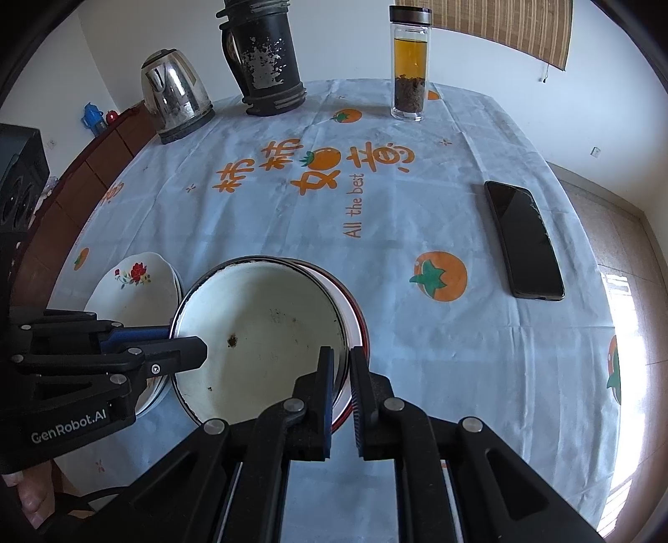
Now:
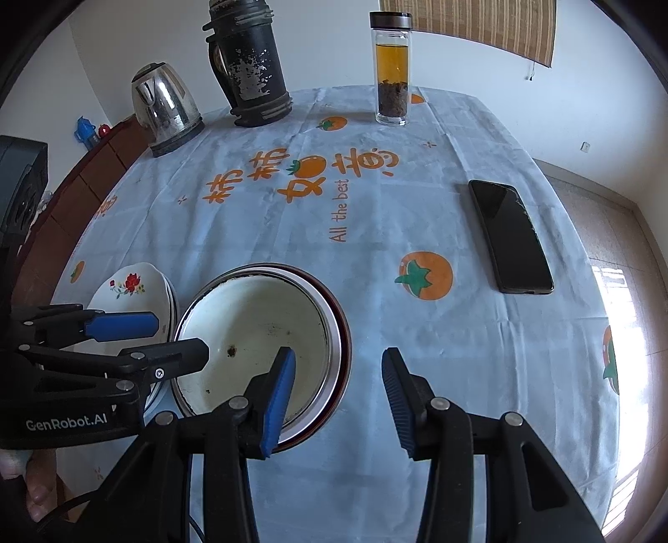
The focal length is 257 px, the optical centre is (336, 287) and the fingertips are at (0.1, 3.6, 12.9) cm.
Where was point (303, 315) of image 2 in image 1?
[312, 305]
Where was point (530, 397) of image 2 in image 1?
[536, 403]
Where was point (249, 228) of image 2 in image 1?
[259, 219]
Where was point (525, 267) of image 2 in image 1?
[537, 273]
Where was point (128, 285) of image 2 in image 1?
[134, 275]
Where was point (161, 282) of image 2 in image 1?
[168, 273]
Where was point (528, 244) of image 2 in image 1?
[541, 250]
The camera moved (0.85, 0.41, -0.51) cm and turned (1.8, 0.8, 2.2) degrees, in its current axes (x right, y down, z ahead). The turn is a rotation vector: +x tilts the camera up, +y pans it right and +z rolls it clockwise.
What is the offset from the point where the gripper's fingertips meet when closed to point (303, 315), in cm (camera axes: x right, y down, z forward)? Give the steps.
Same point in image 1: (312, 305)
Lens distortion: small
With the camera's turn undone = (312, 305) rotated by (-1.8, -0.8, -2.2) degrees = (309, 314)
Parallax in x = 309 - 303 = 6 px, too small to triangulate
Estimated depth: about 15.9 cm
Right of the camera = (x - centre x) * depth / focal length = (303 - 336) * 15.9 / 257 = -2.0 cm
Down from the camera = (y - centre y) * depth / focal length = (315 - 287) * 15.9 / 257 = 1.7 cm
From the fingertips = (right, down, depth) - fingertips = (-2.0, 1.7, 15.9) - (0.1, 3.6, 12.9) = (-2.1, -1.9, 3.0) cm
Between the fingers? no
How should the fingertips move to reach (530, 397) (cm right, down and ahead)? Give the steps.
Same point in image 1: (536, 403)
Lens distortion: too large to triangulate
Estimated depth: about 16.1 cm
Right of the camera: about 16.8 cm
Down from the camera: about 9.6 cm
From the fingertips = (right, down, depth) - fingertips = (16.8, 9.6, 16.1) - (0.1, 3.6, 12.9) = (16.7, 6.0, 3.2) cm
Between the fingers? no
